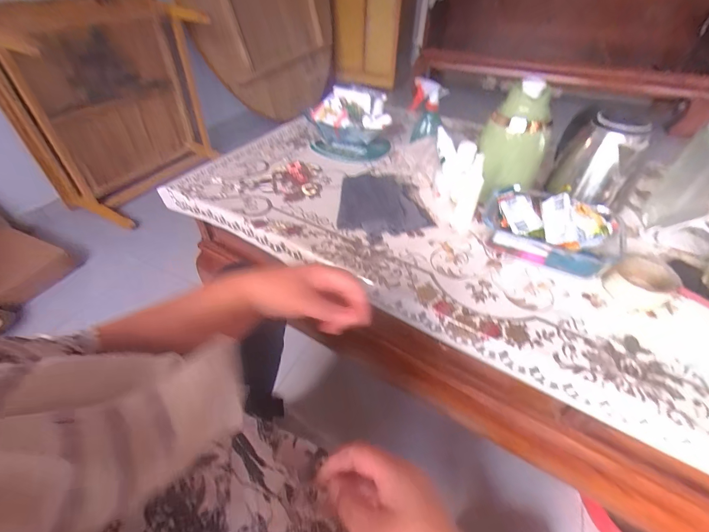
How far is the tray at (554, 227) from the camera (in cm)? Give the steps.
Edges: (487, 208), (621, 252)
Real size ≈ 24.9 cm
Apparent size = √((621 - 487)² + (252 - 208)²) = 141 px
Focal length ≈ 320 px
Distance from the camera = focal length × real size / apparent size = 320 × 24.9 / 141 = 56.5 cm
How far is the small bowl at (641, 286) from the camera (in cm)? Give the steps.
Edges: (601, 283), (681, 283)
Real size ≈ 12.9 cm
Apparent size = 681 - 601 = 80 px
Distance from the camera = focal length × real size / apparent size = 320 × 12.9 / 80 = 51.6 cm
